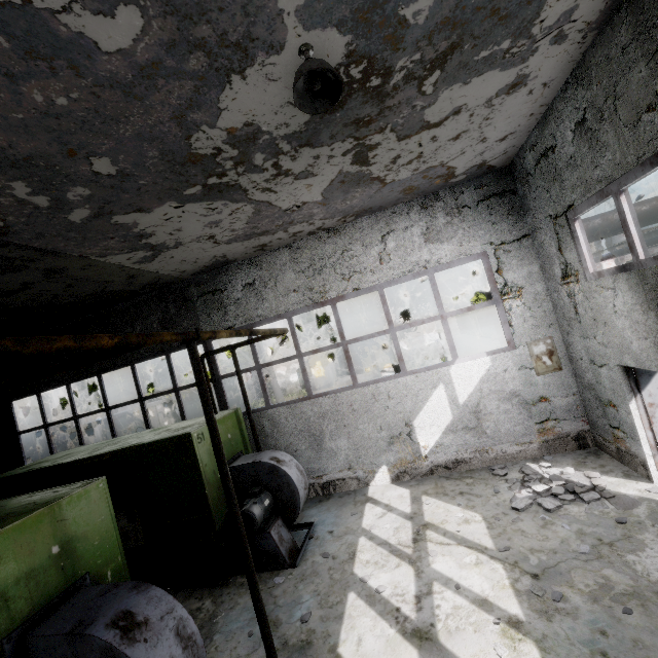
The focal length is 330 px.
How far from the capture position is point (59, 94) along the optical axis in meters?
3.12

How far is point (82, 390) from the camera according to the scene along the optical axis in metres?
22.3

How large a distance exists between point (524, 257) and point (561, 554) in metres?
5.98

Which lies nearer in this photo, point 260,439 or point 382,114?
point 382,114

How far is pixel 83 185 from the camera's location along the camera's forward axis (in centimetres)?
448

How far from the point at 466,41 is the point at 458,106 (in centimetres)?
125

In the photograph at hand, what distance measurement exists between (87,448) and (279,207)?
7.86 meters

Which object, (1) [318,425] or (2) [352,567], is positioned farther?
(1) [318,425]

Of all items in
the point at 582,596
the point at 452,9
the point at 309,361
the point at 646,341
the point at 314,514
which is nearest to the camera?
the point at 452,9

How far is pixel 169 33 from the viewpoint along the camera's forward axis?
2.86m

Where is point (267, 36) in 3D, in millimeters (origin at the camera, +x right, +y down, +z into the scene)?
(-582, -2782, 3129)

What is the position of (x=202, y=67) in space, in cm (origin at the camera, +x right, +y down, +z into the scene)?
(-126, -259, 325)

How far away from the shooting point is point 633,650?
135 inches

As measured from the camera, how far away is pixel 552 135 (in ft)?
19.2

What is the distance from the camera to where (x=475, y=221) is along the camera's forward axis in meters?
8.06

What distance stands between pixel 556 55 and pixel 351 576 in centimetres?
853

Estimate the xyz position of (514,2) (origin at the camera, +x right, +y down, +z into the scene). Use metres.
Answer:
(1.98, -3.48, 3.51)

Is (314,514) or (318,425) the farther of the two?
(318,425)

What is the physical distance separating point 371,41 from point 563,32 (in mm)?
2655

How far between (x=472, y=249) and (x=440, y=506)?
5.94m

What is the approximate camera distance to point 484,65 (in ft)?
14.2

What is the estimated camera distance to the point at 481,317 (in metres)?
54.6

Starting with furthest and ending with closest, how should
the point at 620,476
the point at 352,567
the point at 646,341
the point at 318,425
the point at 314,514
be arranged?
the point at 318,425 > the point at 314,514 > the point at 620,476 > the point at 352,567 > the point at 646,341
